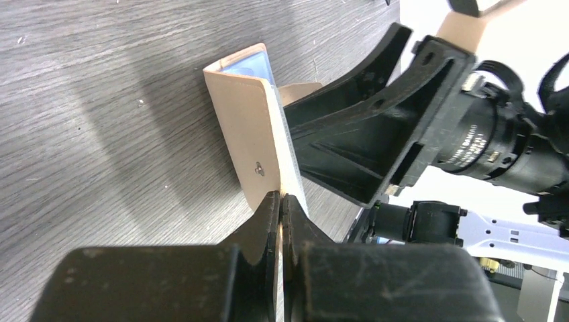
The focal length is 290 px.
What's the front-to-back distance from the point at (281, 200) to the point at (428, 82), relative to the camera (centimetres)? 2.0 cm
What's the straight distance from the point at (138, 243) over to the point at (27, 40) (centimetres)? 11.1 cm
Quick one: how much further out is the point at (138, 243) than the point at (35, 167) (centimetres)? 4.3 cm
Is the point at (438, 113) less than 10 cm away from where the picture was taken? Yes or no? no
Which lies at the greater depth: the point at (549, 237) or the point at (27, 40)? the point at (549, 237)
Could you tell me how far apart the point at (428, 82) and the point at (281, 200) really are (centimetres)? 9.8 cm
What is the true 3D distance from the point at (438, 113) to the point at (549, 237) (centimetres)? 37.0 cm
